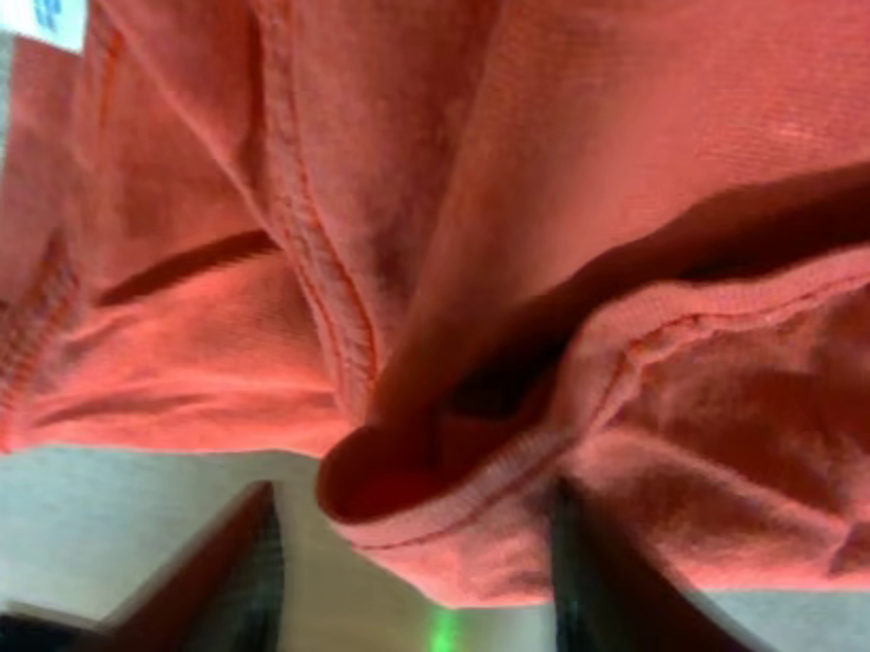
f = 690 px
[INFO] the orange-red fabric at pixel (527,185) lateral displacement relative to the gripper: right by 0.011 metres
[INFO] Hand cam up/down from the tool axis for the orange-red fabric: up
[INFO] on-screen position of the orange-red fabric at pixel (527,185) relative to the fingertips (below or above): above
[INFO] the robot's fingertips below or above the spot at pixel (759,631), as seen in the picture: above
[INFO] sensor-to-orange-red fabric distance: 0.069 metres
